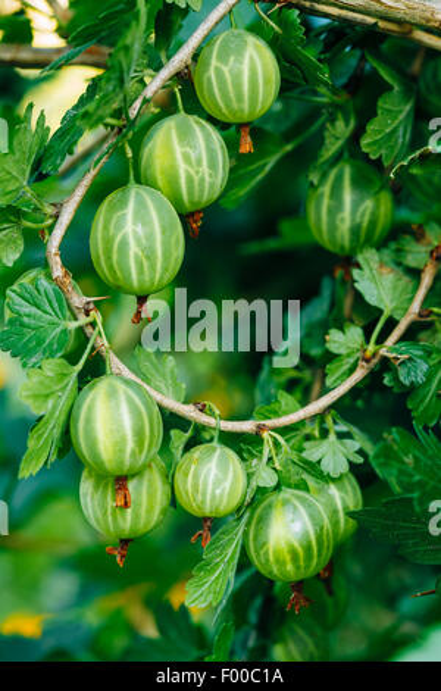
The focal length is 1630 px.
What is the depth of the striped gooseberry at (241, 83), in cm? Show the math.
Opposite edges: (239, 29), (240, 153)
True size ≈ 2.5 cm
Apparent size = √((240 - 239)² + (153 - 29)²) = 124 px
Depth = focal length × true size / apparent size = 1630 × 2.5 / 124 = 32.9 cm
